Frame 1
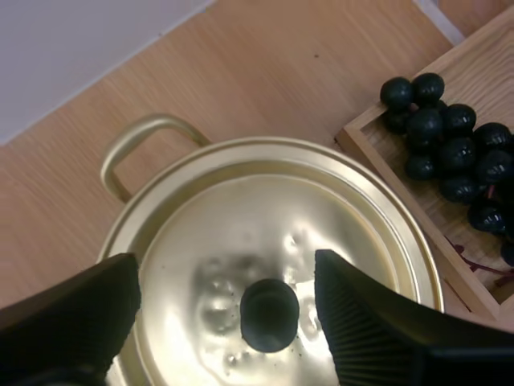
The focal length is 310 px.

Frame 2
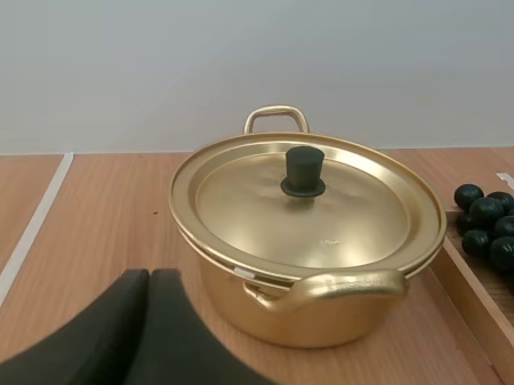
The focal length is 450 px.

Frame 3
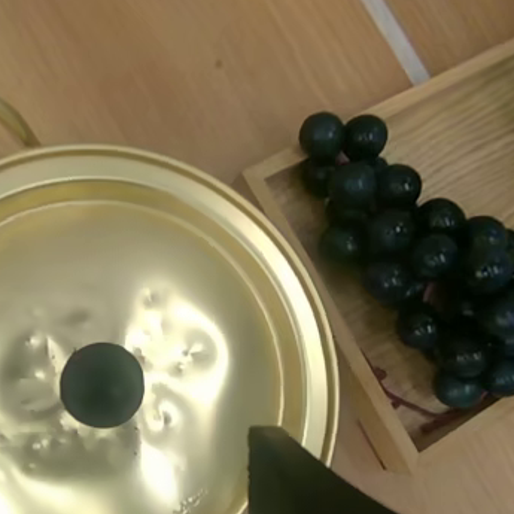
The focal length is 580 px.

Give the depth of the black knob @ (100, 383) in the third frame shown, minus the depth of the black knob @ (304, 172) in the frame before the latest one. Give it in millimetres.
-101 mm
